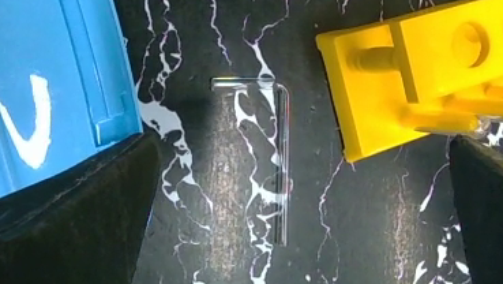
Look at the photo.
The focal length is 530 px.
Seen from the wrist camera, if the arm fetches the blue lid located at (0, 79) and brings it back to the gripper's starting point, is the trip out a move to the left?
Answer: Yes.
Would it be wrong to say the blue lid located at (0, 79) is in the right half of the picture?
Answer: Yes.
